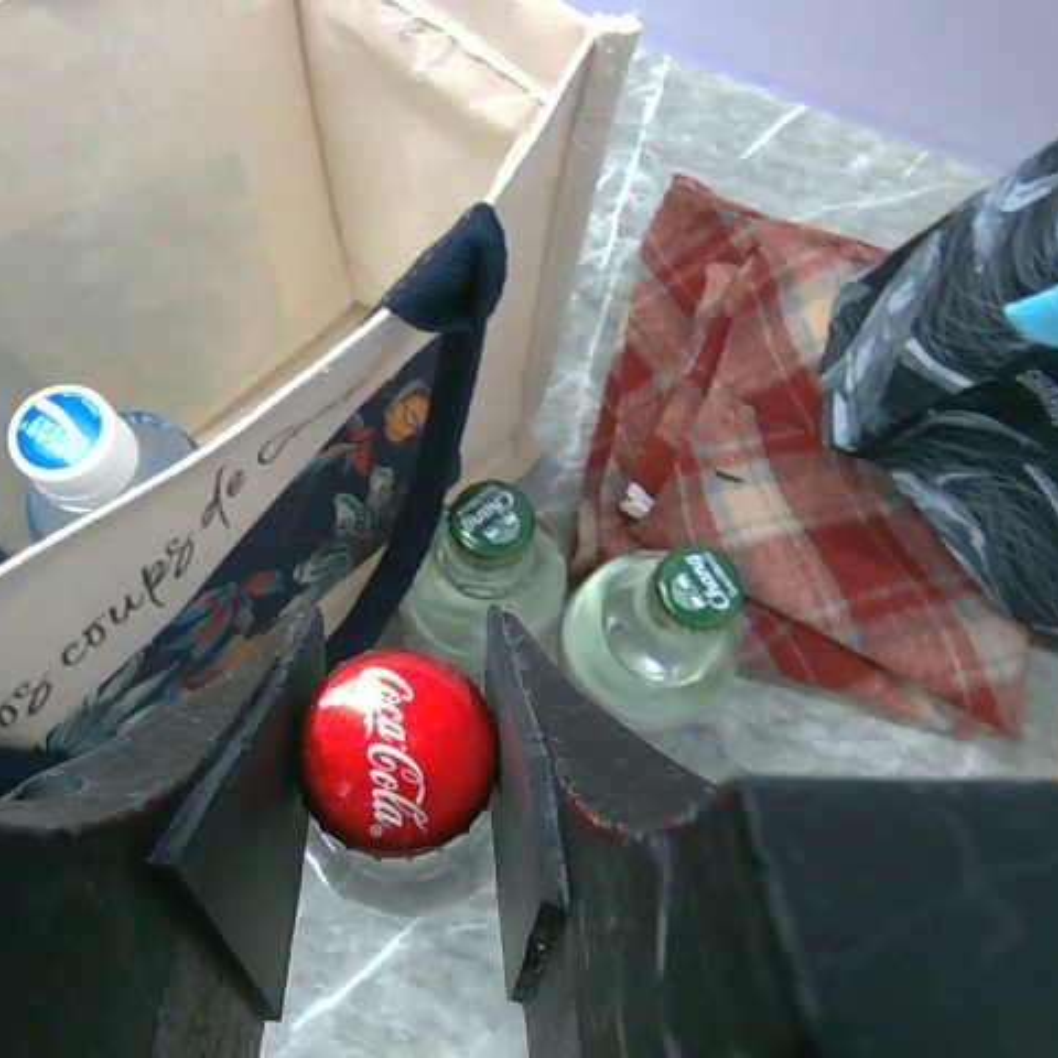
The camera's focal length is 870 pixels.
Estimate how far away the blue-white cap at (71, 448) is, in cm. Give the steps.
Physical span: about 2.9 cm
Opposite edges: (34, 482), (114, 410)
Apparent span = sqrt((114 - 34)^2 + (482 - 410)^2) = 108 px
Depth = focal length * physical span / apparent span = 870 * 2.9 / 108 = 23.4 cm
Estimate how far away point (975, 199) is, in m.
0.312
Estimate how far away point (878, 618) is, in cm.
39.4
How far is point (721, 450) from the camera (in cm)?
42.7
